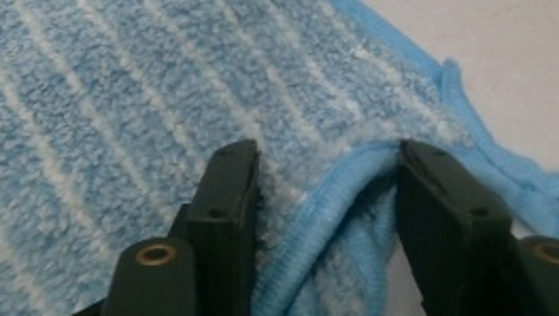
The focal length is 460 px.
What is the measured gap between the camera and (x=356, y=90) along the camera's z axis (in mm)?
109

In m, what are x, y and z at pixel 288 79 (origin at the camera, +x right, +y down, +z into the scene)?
(0.002, -0.019, 0.112)

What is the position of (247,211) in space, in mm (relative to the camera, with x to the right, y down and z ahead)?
(-5, 9, 80)

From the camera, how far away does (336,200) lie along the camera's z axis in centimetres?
9.1

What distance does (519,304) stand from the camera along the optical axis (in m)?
0.06

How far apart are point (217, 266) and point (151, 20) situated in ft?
0.26

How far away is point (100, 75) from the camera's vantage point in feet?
0.38

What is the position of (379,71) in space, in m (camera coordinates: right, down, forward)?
(0.024, -0.021, 0.112)

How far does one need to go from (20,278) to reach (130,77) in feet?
0.17

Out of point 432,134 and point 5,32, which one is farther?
point 5,32

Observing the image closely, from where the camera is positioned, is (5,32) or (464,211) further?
(5,32)

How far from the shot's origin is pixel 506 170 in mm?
102

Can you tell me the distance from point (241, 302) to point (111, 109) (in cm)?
6.1

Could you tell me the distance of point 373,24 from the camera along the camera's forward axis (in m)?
0.12

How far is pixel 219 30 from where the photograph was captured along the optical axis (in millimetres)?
120

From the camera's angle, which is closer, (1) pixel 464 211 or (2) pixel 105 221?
(1) pixel 464 211

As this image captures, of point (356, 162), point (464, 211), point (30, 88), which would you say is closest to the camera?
point (464, 211)

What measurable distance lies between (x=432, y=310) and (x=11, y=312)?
80 millimetres

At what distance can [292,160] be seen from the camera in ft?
0.33

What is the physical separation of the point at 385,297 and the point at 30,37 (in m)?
0.11

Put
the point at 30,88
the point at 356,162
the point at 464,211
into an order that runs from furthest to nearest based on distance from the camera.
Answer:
the point at 30,88 > the point at 356,162 > the point at 464,211

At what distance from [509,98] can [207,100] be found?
0.277ft

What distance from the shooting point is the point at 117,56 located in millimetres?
119
